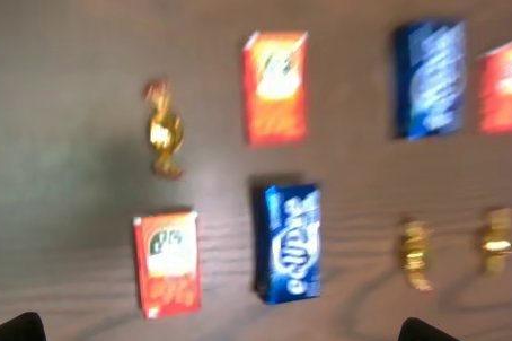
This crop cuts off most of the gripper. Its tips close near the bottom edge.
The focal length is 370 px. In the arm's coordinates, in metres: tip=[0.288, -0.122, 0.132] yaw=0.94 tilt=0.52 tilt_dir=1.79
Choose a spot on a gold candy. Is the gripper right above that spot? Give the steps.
Gold candy: pixel (162, 130)
Spot straight below the gripper: (150, 246)
Offset right in the picture ≈ 0.009 m
Offset up in the picture ≈ 0.069 m
Picture right, in the arm's axes = (cos(yaw), sin(yaw)) = (cos(0.94), sin(0.94)) = (0.590, 0.808)
Picture up, in the arm's axes = (-sin(yaw), cos(yaw)) = (-0.808, 0.590)
Move = offset right × picture right + offset up × picture up = 0.009 × (0.590, 0.808) + 0.069 × (-0.808, 0.590) = (-0.050, 0.048) m
Target = tip + move = (0.288, -0.122) + (-0.050, 0.048) = (0.238, -0.074) m
Distance to move = √((-0.050)² + 0.048²) = 0.069 m
Lined up (within 0.02 m)? 0.069 ≥ 0.02, so no
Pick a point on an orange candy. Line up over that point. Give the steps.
Orange candy: pixel (167, 262)
Spot straight below the gripper: (150, 246)
Offset right in the picture ≈ 0.010 m
Offset up in the picture ≈ -0.011 m
Picture right, in the arm's axes = (cos(yaw), sin(yaw)) = (cos(0.94), sin(0.94)) = (0.590, 0.808)
Picture up, in the arm's axes = (-sin(yaw), cos(yaw)) = (-0.808, 0.590)
Move = offset right × picture right + offset up × picture up = 0.010 × (0.590, 0.808) + (-0.011) × (-0.808, 0.590) = (0.015, 0.002) m
Target = tip + move = (0.288, -0.122) + (0.015, 0.002) = (0.303, -0.120) m
Distance to move = √(0.015² + 0.002²) = 0.015 m
Lined up before moving (within 0.02 m)? 0.015 < 0.02, so yes
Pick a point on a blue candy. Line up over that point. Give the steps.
Blue candy: pixel (289, 239)
Spot straight below the gripper: (150, 246)
Offset right in the picture ≈ 0.083 m
Offset up in the picture ≈ 0.003 m
Picture right, in the arm's axes = (cos(yaw), sin(yaw)) = (cos(0.94), sin(0.94)) = (0.590, 0.808)
Picture up, in the arm's axes = (-sin(yaw), cos(yaw)) = (-0.808, 0.590)
Move = offset right × picture right + offset up × picture up = 0.083 × (0.590, 0.808) + 0.003 × (-0.808, 0.590) = (0.047, 0.069) m
Target = tip + move = (0.288, -0.122) + (0.047, 0.069) = (0.335, -0.053) m
Distance to move = √(0.047² + 0.069²) = 0.083 m
Lined up before moving (within 0.02 m)? 0.083 ≥ 0.02, so no
